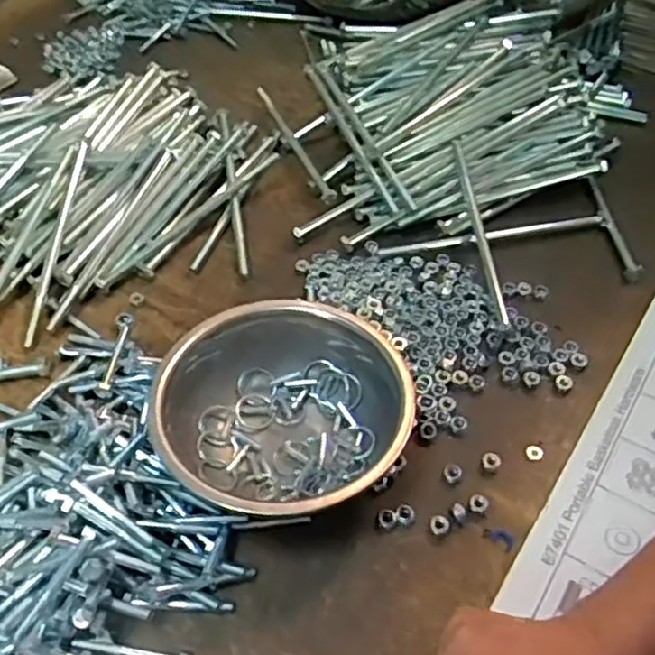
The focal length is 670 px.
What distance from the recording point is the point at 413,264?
635mm

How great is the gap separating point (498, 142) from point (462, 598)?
1.537ft

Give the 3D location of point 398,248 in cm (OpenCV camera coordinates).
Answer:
(6.8, -7.6, 64.3)

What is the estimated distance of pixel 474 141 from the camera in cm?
71.3

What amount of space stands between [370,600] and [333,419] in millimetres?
136

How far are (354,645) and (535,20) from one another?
751mm

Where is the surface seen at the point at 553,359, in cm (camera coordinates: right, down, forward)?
(18.7, 2.7, 55.5)

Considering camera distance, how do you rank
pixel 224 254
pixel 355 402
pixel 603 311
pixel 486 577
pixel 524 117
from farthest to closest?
1. pixel 524 117
2. pixel 224 254
3. pixel 603 311
4. pixel 355 402
5. pixel 486 577

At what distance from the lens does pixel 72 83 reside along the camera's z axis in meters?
0.86

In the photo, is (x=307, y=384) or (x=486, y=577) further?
(x=307, y=384)

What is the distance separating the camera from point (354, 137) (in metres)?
0.72

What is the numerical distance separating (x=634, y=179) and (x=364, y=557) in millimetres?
541

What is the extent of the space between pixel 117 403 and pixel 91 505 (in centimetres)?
11.5

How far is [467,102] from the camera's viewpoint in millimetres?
746

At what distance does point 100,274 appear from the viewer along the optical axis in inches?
24.41

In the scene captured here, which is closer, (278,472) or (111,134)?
(278,472)

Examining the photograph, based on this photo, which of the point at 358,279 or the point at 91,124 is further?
the point at 91,124

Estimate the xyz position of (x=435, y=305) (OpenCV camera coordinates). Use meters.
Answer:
(0.095, -0.020, 0.593)

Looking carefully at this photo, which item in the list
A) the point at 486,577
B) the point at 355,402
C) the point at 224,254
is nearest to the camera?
the point at 486,577

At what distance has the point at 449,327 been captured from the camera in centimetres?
57.9

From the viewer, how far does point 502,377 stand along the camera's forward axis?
550mm

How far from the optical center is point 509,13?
2.788 feet

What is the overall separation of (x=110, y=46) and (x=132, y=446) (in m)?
0.70
